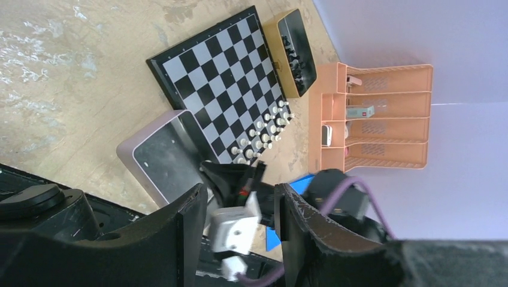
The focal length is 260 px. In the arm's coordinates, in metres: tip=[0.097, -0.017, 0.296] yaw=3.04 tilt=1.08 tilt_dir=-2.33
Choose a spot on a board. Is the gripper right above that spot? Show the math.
Board: pixel (214, 71)
Where the gripper would land: (83, 155)
Gap right in the picture ≈ 0.203 m
Gap up in the picture ≈ 0.142 m
Picture right, in the arm's axes = (cos(yaw), sin(yaw)) = (cos(3.04), sin(3.04)) = (-0.995, 0.101)
Picture up, in the arm's axes = (-sin(yaw), cos(yaw)) = (-0.101, -0.995)
Move = gap right * picture right + gap up * picture up = 0.203 * (-0.995, 0.101) + 0.142 * (-0.101, -0.995) = (-0.216, -0.121) m
Goal = tip + move = (0.097, -0.017) + (-0.216, -0.121) = (-0.119, -0.138) m
Length of the move = sqrt((-0.216)^2 + (-0.121)^2) = 0.248 m
Lined up (within 0.02 m)? 0.248 >= 0.02, so no
